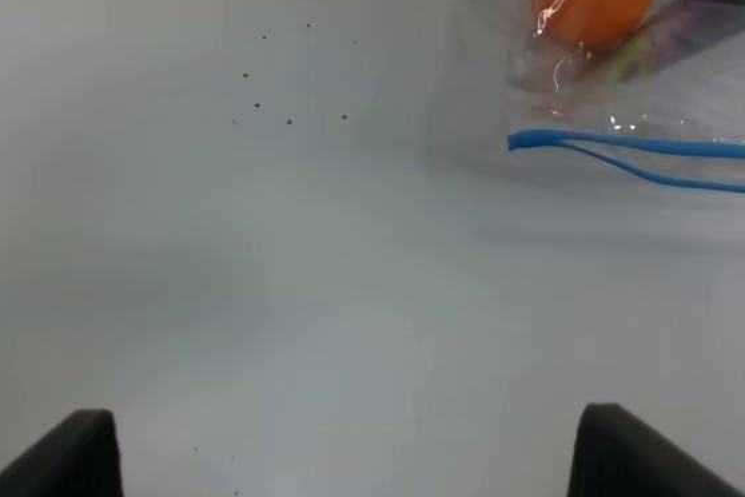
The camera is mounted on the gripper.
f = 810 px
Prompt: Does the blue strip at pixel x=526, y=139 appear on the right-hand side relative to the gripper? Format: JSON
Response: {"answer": true}

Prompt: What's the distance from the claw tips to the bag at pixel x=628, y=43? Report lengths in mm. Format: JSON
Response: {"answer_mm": 343}

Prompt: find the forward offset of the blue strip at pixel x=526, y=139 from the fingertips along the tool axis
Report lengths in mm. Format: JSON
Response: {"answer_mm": 278}

